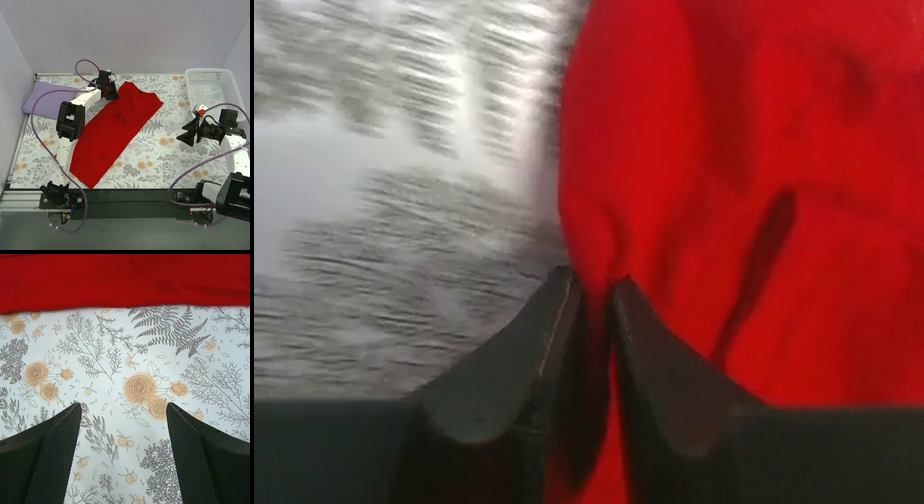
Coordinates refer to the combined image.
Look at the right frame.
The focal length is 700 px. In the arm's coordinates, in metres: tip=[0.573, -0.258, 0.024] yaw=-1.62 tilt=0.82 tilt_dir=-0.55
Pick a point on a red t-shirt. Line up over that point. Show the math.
Red t-shirt: pixel (844, 89)
Where the gripper would land: (591, 287)
Gap right in the picture ≈ 0.058 m
Gap up in the picture ≈ 0.041 m
Picture right, in the arm's axes = (cos(yaw), sin(yaw)) = (cos(-1.62), sin(-1.62)) = (-0.049, -0.999)
Picture up, in the arm's axes = (-sin(yaw), cos(yaw)) = (0.999, -0.049)
Move = gap right × picture right + gap up × picture up = 0.058 × (-0.049, -0.999) + 0.041 × (0.999, -0.049) = (0.038, -0.060) m
New position = tip + move = (0.573, -0.258) + (0.038, -0.060) = (0.611, -0.318) m
Distance to move = √(0.038² + (-0.060)²) = 0.071 m
Lined up before moving (within 0.02 m)? 0.071 ≥ 0.02, so no
